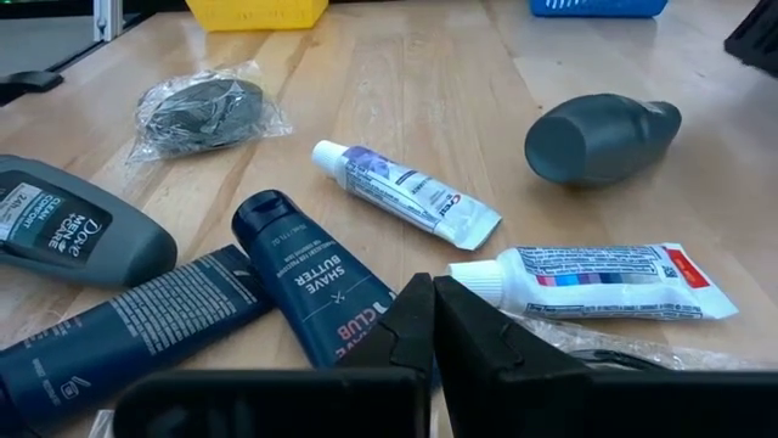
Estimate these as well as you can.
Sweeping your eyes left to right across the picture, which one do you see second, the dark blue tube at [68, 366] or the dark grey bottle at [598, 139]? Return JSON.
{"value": "the dark grey bottle"}
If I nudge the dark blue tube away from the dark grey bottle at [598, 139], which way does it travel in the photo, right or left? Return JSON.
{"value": "left"}
